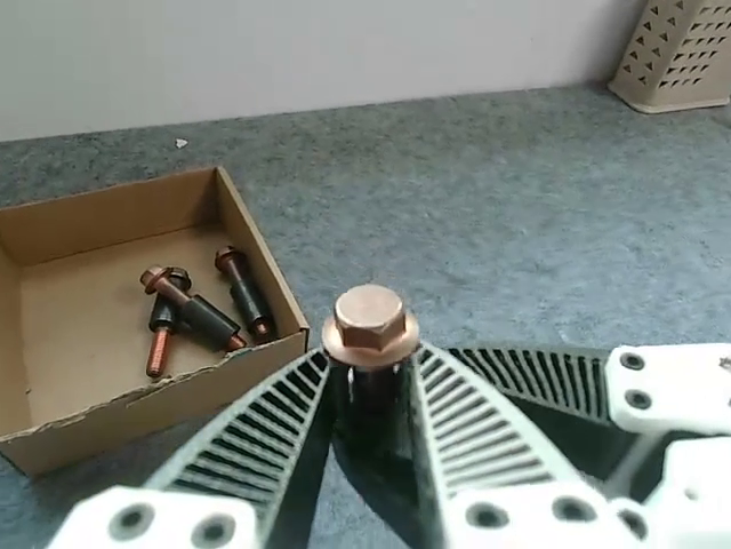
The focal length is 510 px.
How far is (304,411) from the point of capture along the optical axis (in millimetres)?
101

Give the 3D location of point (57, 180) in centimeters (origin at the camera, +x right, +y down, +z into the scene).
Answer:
(-24.0, -7.2, 40.3)

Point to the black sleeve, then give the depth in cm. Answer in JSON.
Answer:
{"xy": [372, 402], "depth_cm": 11.5}

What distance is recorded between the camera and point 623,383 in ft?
0.386

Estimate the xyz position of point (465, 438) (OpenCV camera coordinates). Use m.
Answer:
(0.017, 0.029, 0.090)

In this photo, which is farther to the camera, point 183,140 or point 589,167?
point 589,167

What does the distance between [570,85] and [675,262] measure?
0.284 meters

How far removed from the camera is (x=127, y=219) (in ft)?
1.142

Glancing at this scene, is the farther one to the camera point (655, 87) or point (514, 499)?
point (655, 87)

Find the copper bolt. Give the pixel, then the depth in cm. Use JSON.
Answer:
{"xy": [368, 324], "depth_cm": 10.2}

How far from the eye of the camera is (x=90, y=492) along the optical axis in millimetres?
256

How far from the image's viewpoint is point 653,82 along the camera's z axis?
0.575 m

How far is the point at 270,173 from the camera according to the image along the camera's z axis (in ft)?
1.459

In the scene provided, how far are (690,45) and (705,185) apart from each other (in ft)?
0.496

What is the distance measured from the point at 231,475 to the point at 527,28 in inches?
22.18

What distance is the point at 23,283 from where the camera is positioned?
1.085 feet

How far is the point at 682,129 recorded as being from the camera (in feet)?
1.963

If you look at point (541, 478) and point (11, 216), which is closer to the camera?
point (541, 478)

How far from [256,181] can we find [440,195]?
16.0 centimetres
